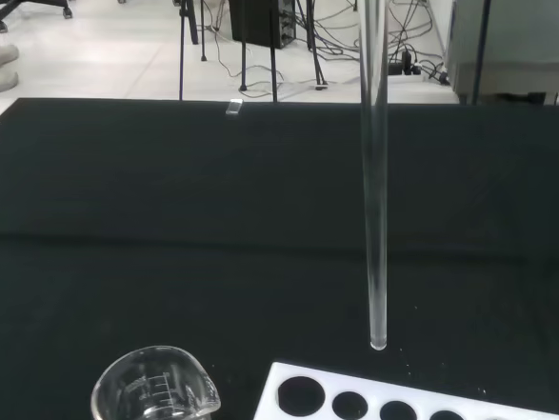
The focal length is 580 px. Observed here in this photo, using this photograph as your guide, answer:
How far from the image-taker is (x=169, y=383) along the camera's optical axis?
39.7 cm

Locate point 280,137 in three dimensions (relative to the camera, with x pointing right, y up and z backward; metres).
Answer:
(0.001, 0.097, -0.780)

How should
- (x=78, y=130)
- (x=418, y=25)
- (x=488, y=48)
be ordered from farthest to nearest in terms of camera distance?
(x=418, y=25) > (x=488, y=48) > (x=78, y=130)

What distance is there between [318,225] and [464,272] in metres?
0.157

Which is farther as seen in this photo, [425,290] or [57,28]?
[57,28]

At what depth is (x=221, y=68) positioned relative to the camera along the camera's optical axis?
274.9 cm

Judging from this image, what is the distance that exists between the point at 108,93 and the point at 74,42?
2.284 feet

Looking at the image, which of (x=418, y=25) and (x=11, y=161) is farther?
(x=418, y=25)

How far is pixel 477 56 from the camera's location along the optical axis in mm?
2102

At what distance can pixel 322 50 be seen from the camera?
285.2cm

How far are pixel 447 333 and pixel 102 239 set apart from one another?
0.361m

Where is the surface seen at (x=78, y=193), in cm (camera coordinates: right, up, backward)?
(-23.6, 1.9, -69.1)

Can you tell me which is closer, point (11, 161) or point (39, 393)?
point (39, 393)

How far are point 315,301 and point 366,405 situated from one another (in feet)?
0.622

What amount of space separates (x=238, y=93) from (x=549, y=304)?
2137mm

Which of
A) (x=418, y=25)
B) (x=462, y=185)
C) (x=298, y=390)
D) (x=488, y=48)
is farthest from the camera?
(x=418, y=25)

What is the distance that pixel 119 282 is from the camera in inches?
22.38

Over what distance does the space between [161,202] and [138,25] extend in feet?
9.269

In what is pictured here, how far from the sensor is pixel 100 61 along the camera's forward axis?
285.2 cm

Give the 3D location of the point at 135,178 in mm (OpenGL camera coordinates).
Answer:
(-175, 38, -714)

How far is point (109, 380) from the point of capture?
0.366m

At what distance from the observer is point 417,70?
257.8 cm

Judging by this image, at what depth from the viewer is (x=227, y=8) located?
3038 millimetres
